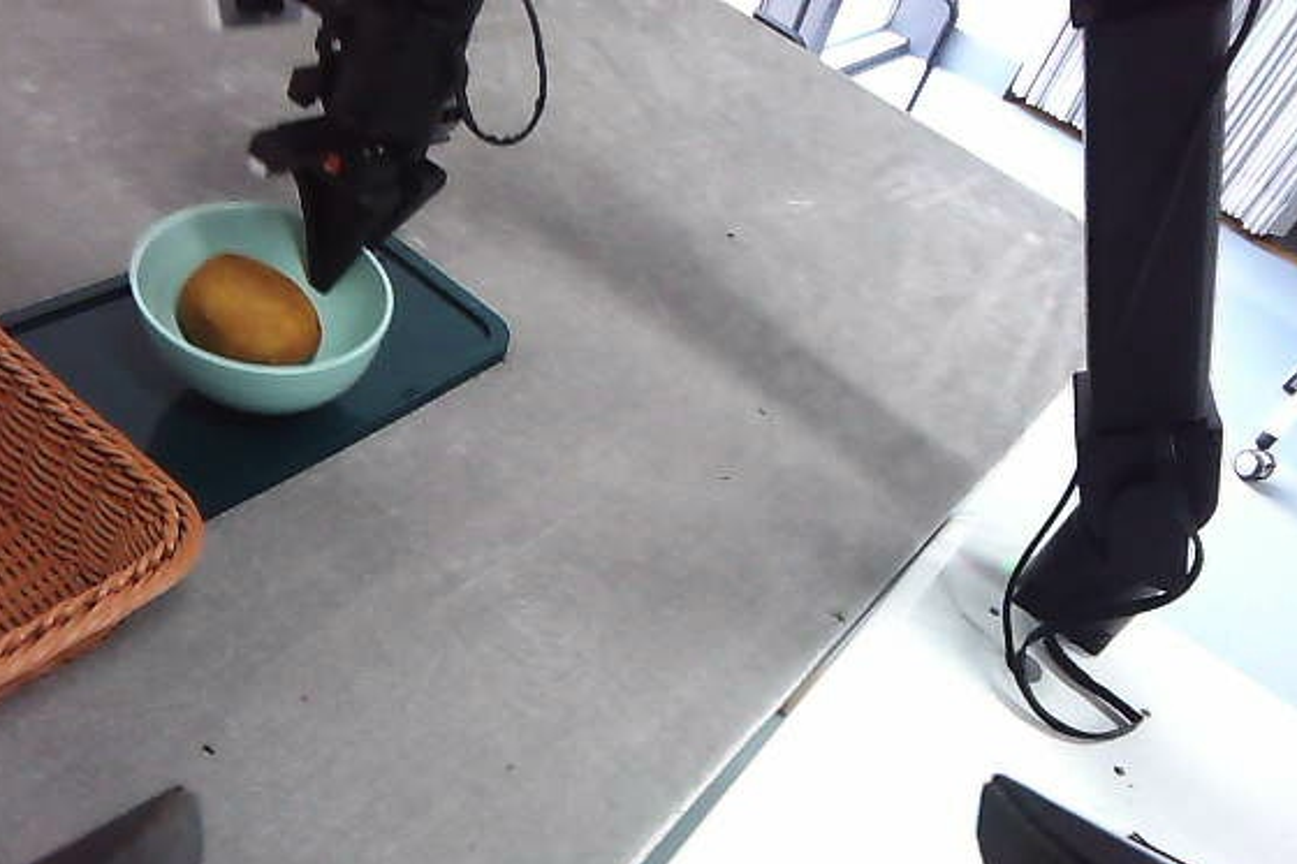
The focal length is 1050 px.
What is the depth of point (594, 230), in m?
0.753
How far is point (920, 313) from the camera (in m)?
0.797
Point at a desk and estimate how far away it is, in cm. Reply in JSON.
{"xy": [603, 464], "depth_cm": 59.5}
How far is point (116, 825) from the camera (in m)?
0.109
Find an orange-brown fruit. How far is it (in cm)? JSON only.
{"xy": [248, 306], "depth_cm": 51.8}
